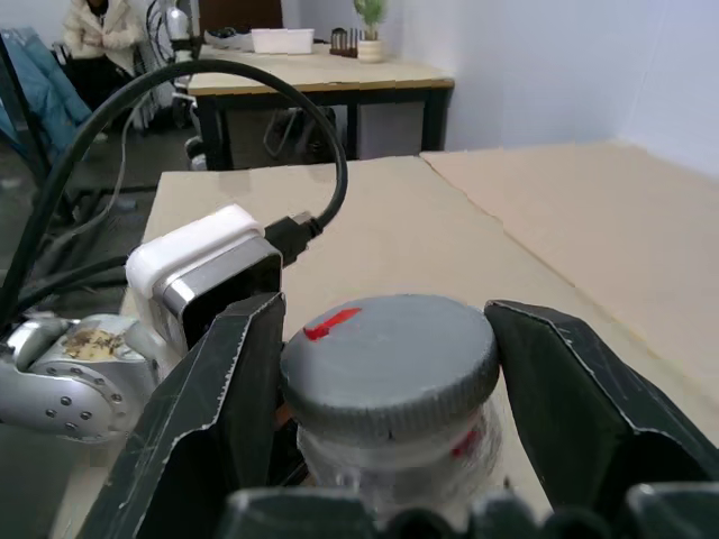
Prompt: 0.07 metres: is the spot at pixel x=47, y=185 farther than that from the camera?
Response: yes

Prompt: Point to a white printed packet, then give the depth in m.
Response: not found

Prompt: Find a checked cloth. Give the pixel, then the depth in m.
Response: can't see any checked cloth

